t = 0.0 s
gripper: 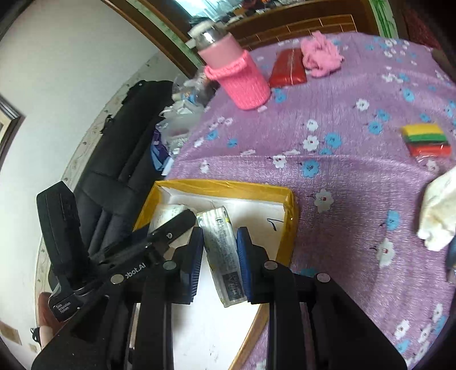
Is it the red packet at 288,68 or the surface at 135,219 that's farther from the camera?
the surface at 135,219
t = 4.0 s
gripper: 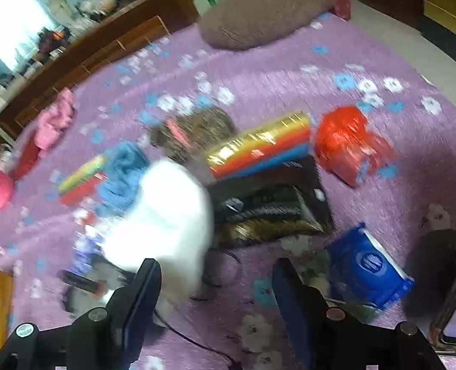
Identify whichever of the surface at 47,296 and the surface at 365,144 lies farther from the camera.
the surface at 47,296
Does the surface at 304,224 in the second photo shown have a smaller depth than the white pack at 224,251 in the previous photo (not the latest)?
no
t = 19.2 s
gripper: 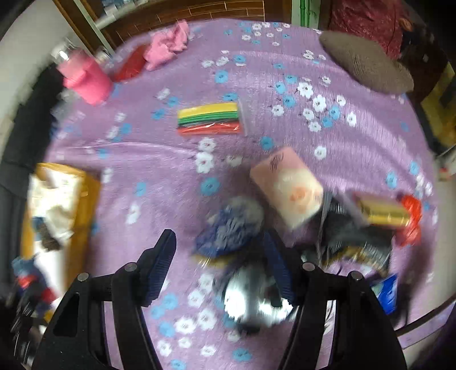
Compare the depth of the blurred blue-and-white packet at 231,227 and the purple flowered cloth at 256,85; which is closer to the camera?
the blurred blue-and-white packet
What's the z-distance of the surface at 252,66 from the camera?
0.243 m
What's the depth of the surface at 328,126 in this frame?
0.193 m
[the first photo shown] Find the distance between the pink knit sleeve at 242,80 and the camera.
0.245 m
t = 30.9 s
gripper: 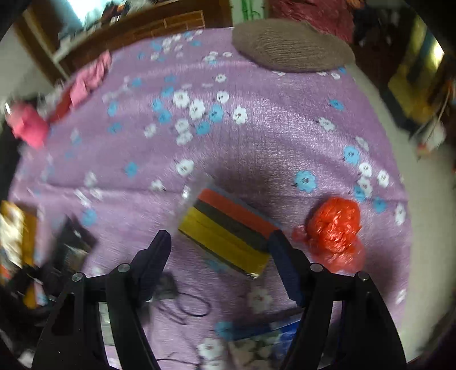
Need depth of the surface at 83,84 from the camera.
0.271 m
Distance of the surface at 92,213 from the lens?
0.181 m
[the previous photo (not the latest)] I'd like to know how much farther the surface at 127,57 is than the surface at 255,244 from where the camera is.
0.180 m
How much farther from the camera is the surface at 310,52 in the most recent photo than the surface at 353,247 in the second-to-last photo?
0.076 m
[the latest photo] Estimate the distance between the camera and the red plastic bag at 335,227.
0.121 m
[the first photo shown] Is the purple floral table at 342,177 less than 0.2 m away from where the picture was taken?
yes
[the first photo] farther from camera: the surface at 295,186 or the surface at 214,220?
the surface at 295,186
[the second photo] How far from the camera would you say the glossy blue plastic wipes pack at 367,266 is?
0.130 m
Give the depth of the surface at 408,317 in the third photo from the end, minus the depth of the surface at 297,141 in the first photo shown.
-0.088 m
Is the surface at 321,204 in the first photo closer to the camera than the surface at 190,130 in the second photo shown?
yes
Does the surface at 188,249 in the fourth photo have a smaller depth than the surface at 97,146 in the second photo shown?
yes
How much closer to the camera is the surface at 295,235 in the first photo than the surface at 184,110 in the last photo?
0.064 m
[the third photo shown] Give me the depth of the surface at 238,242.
0.165 m
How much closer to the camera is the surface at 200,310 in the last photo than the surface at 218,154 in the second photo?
0.050 m
